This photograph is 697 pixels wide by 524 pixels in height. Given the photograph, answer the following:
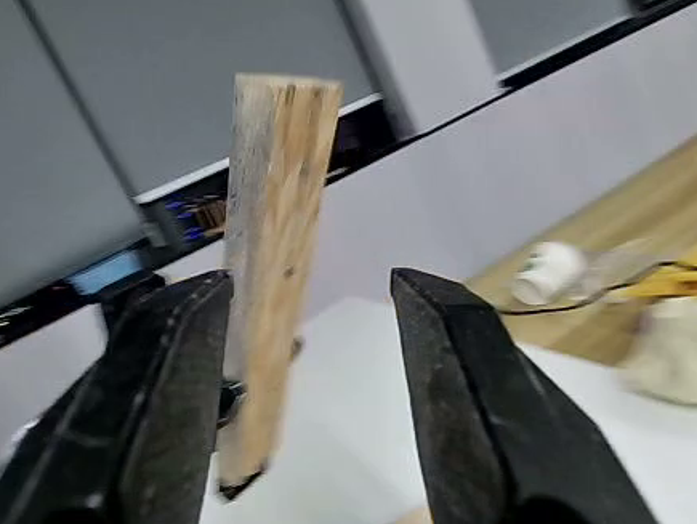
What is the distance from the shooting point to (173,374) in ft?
0.21

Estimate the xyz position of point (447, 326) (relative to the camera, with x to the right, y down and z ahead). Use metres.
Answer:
(0.014, 0.009, 0.070)

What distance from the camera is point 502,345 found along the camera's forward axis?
68 mm

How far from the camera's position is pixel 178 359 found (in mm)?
65

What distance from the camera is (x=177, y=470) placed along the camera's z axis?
6.6 centimetres

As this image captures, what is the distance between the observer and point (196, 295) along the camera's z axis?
76 mm

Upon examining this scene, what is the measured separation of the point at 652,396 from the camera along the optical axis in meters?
0.48

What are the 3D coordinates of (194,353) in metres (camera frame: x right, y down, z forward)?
(-0.023, 0.014, 0.072)

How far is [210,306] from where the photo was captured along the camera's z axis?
0.08m

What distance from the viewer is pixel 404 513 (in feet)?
1.51

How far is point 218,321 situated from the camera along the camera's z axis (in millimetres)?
84
